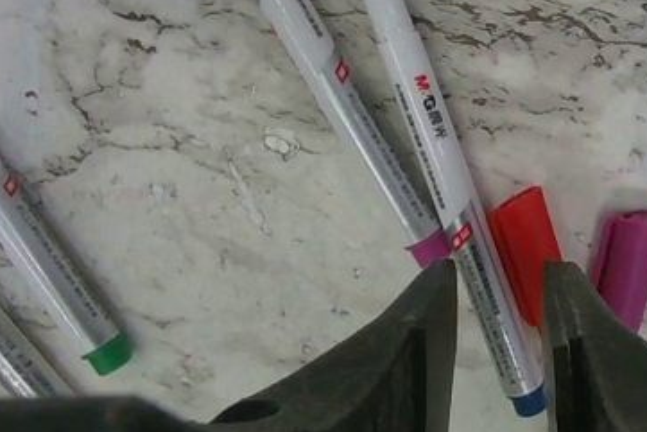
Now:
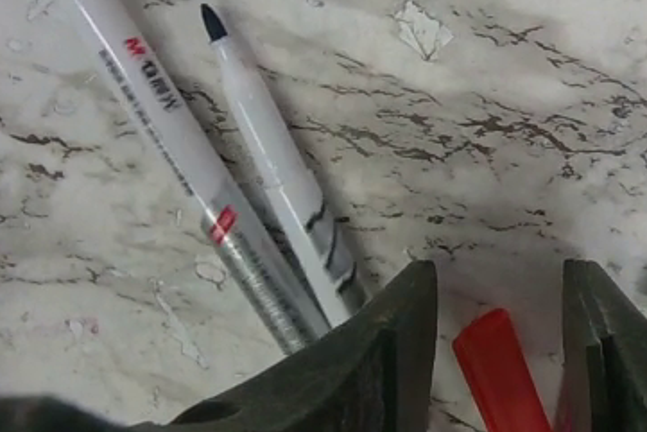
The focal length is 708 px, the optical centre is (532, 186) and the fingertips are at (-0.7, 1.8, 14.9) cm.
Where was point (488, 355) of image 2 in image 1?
[523, 233]
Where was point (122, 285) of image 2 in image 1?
[200, 153]
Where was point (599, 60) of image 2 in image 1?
out of view
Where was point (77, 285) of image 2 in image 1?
[161, 152]
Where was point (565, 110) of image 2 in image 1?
[599, 3]
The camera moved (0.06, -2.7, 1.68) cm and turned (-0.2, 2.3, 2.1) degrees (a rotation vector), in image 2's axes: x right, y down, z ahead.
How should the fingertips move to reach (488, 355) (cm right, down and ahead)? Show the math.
Same point in image 1: (523, 233)
Lens distortion: small
Corrected for the turn = (523, 233) rotated by (0.2, -2.3, -2.1) degrees = (496, 231)
Disparity in y = 231 − 355 = -124 px
Pixels from centre = 231 − 186 = 45 px
Depth = (focal length × move down − pixels from centre × move ahead) ÷ disparity = (708 × (-2.7) − 45 × 1.68) ÷ (-124) = (-1911.6 − 75.6) ÷ (-124) = -1987.2 ÷ (-124) = 16.0 cm
Right of the camera = (x − centre x) × depth ÷ focal length = (488 − 532) × 16.0 ÷ 708 = -1.0 cm
Down from the camera = (y − centre y) × depth ÷ focal length = (355 − 186) × 16.0 ÷ 708 = 3.8 cm
From the fingertips = (right, down, depth) − fingertips = (-1.0, 3.8, 16.0) − (-0.7, 1.8, 14.9) = (-0.3, 2.0, 1.1) cm
Between the fingers? no
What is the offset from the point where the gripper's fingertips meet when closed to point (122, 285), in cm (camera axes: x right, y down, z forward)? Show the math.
Same point in image 1: (200, 153)
Lens distortion: small
Corrected for the turn = (200, 153) rotated by (0.2, -2.3, -2.1) degrees = (164, 163)
Disparity in y = 163 − 285 = -122 px
Pixels from centre = 163 − 186 = -23 px
Depth = (focal length × move down − pixels from centre × move ahead) ÷ disparity = (708 × (-2.7) − (-23) × 1.68) ÷ (-122) = (-1911.6 − (-38.64)) ÷ (-122) = -1872.96 ÷ (-122) = 15.4 cm
Right of the camera = (x − centre x) × depth ÷ focal length = (122 − 532) × 15.4 ÷ 708 = -8.9 cm
Down from the camera = (y − centre y) × depth ÷ focal length = (285 − 186) × 15.4 ÷ 708 = 2.2 cm
From the fingertips = (right, down, depth) − fingertips = (-8.9, 2.2, 15.4) − (-0.7, 1.8, 14.9) = (-8.2, 0.4, 0.5) cm
Between the fingers? no
